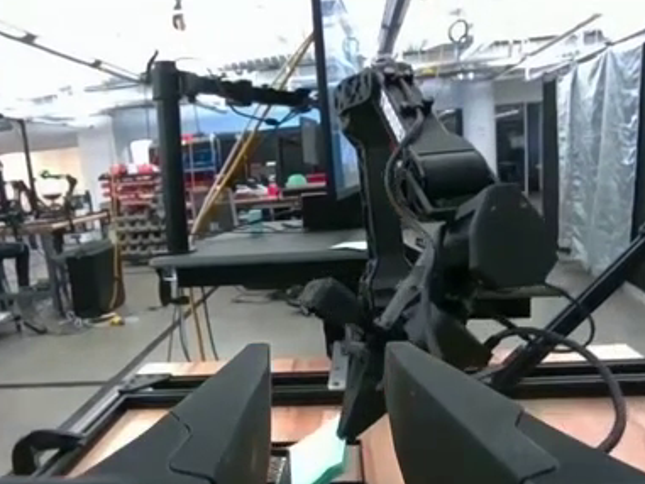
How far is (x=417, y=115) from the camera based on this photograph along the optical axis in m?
0.562

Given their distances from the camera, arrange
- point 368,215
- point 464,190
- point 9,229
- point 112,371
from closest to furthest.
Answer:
point 464,190
point 368,215
point 112,371
point 9,229

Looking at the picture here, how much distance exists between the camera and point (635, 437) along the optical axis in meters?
0.589

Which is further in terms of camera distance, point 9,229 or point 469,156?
point 9,229

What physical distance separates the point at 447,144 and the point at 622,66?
414.5 centimetres

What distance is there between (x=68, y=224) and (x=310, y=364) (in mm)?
4432

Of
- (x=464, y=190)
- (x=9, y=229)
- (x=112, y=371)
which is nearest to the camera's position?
(x=464, y=190)

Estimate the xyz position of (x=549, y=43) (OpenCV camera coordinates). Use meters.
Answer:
(1.882, -1.657, 4.814)

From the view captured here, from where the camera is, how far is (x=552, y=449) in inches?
2.54

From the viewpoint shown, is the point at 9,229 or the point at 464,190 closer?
the point at 464,190

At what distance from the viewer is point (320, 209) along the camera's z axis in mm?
1310

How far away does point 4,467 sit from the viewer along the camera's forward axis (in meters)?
2.142

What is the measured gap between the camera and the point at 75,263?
4.361 meters

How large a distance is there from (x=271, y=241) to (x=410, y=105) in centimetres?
67.5

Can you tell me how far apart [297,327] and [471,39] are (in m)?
2.989

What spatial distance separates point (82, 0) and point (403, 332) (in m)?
4.857

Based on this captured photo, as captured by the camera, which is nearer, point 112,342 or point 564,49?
point 112,342

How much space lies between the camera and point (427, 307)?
0.436 meters

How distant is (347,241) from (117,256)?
13.340 ft

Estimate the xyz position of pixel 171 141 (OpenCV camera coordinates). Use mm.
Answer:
(-309, -206, 1112)

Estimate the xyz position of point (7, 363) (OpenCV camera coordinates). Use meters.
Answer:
(-2.104, 0.806, 3.453)

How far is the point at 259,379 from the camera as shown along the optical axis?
0.085 meters

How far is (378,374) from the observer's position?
447 mm
